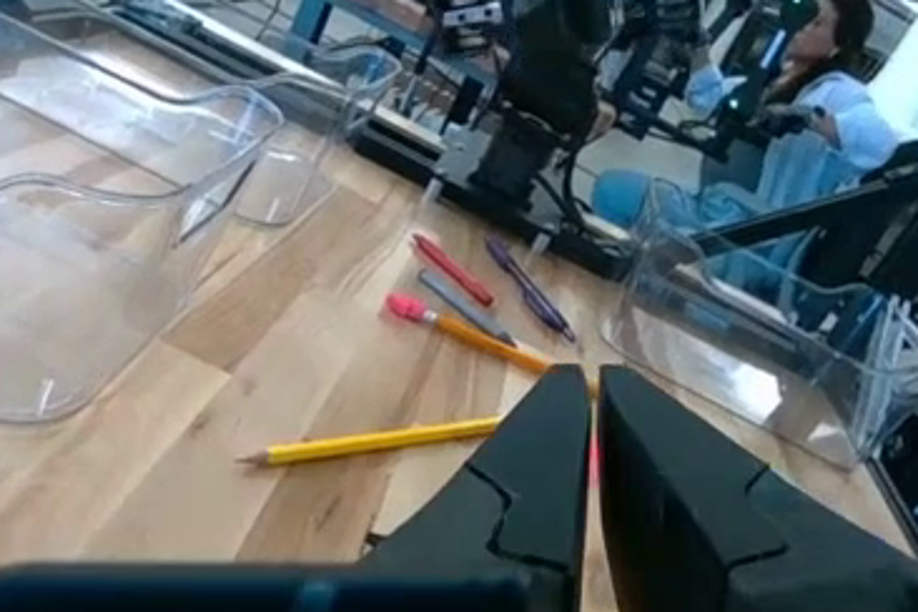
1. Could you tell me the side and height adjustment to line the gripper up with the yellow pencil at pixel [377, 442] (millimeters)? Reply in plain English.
Needs 82 mm left and 150 mm down to point at the yellow pencil at pixel [377, 442].
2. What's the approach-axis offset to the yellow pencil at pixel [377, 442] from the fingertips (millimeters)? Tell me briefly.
Looks like 229 mm.
